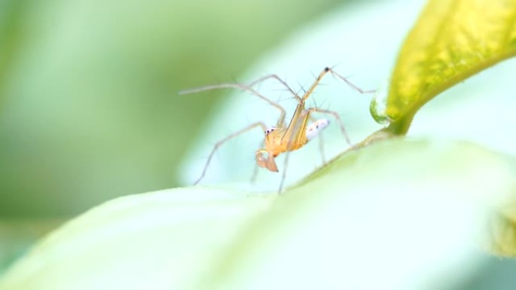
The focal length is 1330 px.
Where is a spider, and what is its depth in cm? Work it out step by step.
Location: (282, 130)
Edge pixels: (210, 153), (374, 91)
Span in pixels = √((374 - 210)² + (153 - 91)²) = 175 px
Actual span ≈ 1.5 cm
Depth = focal length · actual span / span in pixels = 1330 · 1.5 / 175 = 11.4 cm
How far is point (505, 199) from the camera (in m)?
0.074
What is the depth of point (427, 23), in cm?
8.2
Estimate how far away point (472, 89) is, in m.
0.112
